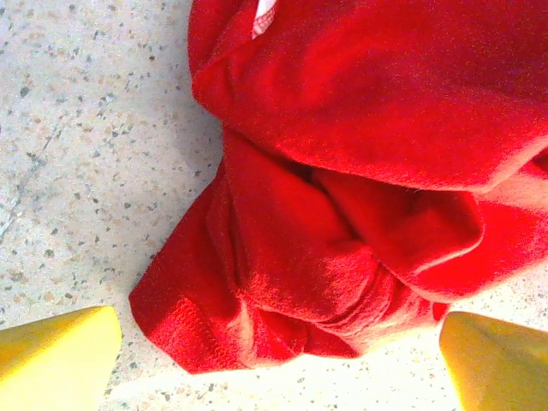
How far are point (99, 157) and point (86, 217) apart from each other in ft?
0.086

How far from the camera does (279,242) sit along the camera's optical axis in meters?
0.111

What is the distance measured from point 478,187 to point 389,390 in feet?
0.489

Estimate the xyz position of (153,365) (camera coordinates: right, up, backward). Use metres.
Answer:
(-0.055, -0.073, -0.150)

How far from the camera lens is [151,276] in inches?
5.63

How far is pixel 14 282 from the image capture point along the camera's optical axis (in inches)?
5.24

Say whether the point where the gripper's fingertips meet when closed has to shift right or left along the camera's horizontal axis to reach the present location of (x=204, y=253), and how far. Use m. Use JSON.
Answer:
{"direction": "left", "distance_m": 0.031}

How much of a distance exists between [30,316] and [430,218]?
0.532 feet

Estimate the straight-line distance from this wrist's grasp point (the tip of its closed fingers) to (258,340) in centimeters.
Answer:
6.5

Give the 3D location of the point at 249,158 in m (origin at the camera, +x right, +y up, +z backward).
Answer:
(-0.008, 0.016, -0.116)

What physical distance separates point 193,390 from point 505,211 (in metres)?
0.158

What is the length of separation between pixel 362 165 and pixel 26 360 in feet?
0.308

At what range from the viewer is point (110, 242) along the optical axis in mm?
146

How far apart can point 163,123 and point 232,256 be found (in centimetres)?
7.4

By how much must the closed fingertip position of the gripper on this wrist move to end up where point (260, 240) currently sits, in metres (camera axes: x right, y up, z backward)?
(-0.006, 0.022, -0.020)

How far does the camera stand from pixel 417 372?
20.2 cm

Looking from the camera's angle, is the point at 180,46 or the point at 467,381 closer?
the point at 467,381

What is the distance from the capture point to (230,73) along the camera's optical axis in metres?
0.110

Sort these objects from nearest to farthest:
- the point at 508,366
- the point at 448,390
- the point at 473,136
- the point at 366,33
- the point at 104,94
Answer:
the point at 508,366 → the point at 473,136 → the point at 366,33 → the point at 104,94 → the point at 448,390

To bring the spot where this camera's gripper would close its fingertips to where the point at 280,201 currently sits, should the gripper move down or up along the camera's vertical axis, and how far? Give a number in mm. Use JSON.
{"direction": "up", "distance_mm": 35}

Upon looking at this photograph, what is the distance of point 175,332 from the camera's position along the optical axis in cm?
13.6

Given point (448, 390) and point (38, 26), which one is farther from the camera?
point (448, 390)

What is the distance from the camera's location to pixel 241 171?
11.6cm

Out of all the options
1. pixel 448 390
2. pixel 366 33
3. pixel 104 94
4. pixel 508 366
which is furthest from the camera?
pixel 448 390

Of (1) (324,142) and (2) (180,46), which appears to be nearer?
(1) (324,142)

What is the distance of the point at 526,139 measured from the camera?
0.097 metres

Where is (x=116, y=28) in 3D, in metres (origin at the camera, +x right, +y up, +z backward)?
(-0.071, 0.080, -0.149)
